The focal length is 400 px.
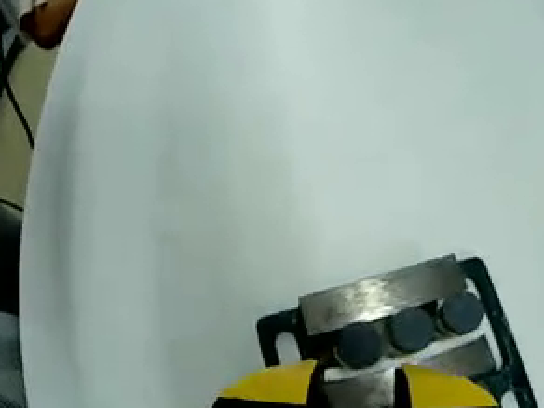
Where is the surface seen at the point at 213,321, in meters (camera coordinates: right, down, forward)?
(-0.036, 0.069, 0.226)

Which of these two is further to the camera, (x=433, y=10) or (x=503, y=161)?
(x=433, y=10)

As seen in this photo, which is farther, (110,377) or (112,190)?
(112,190)

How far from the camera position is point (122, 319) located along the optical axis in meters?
0.234

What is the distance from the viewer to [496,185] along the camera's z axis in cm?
23.3

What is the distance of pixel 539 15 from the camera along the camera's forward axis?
0.298 meters

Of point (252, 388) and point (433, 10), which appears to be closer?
point (252, 388)

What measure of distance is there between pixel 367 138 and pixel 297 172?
0.054 metres

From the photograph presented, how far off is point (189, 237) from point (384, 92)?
17.5 cm

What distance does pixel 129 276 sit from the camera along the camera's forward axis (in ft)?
0.808

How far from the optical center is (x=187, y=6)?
1.184ft

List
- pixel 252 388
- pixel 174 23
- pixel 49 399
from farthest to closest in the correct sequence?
pixel 174 23 → pixel 49 399 → pixel 252 388

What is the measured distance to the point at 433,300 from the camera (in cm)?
16.9

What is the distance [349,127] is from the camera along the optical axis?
0.269 meters

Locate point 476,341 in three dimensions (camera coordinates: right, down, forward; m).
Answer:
(0.090, 0.065, 0.156)

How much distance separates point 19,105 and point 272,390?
180.6 centimetres

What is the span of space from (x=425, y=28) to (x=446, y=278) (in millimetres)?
236

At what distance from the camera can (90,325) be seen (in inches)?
9.28

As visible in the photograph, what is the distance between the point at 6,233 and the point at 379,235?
0.358 meters

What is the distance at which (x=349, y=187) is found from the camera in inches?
9.82

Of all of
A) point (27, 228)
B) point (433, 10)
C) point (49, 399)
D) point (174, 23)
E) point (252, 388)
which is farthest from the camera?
point (174, 23)

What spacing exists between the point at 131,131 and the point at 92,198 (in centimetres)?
6.1

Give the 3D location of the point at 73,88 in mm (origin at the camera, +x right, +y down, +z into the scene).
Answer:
(-195, -104, 336)
